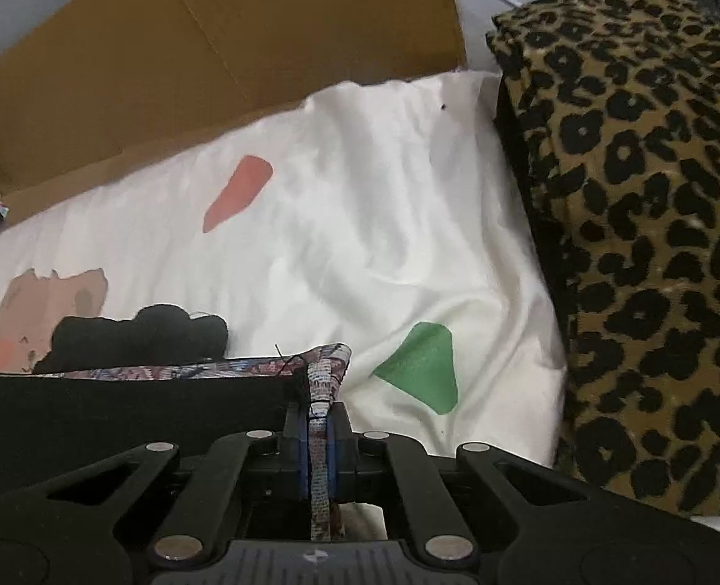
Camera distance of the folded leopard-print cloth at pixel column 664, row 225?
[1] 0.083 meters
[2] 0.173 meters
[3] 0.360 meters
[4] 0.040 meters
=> [2] 0.173 meters
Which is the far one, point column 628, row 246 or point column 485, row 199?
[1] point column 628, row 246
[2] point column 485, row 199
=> [2] point column 485, row 199
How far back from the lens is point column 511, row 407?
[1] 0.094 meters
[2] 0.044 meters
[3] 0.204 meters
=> [3] 0.204 meters
